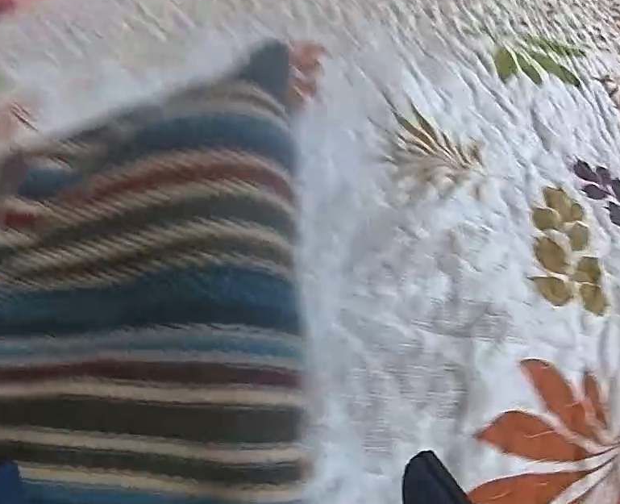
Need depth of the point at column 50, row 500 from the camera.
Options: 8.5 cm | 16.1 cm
16.1 cm
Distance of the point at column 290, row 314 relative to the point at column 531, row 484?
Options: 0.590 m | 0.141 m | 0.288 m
0.141 m
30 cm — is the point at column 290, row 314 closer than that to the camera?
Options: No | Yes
Yes
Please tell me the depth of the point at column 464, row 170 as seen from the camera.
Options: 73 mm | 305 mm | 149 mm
305 mm
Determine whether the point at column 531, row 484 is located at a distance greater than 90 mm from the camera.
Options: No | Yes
Yes
